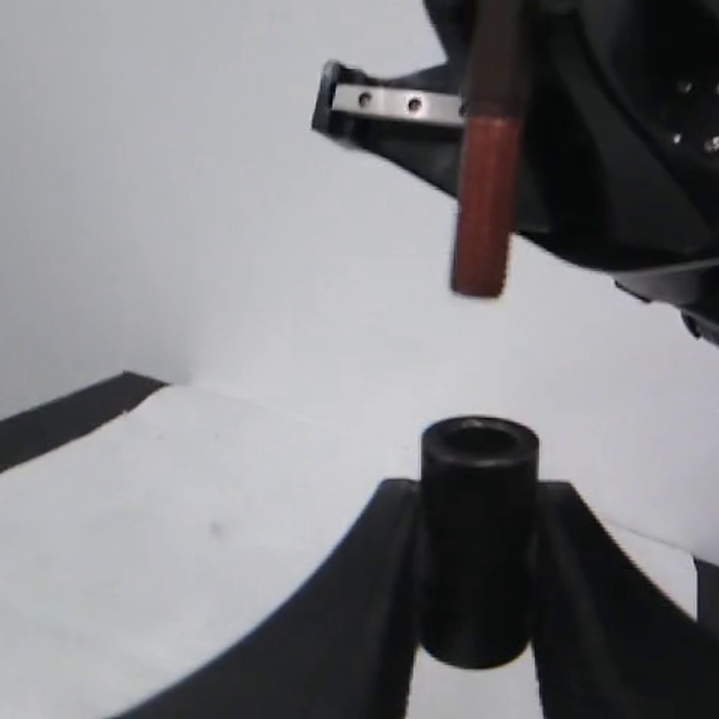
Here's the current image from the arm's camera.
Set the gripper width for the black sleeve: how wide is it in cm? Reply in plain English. About 1.5 cm.
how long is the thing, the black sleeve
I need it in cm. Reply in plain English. 3.5 cm or so.
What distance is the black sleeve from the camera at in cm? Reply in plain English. Close to 10.0 cm.
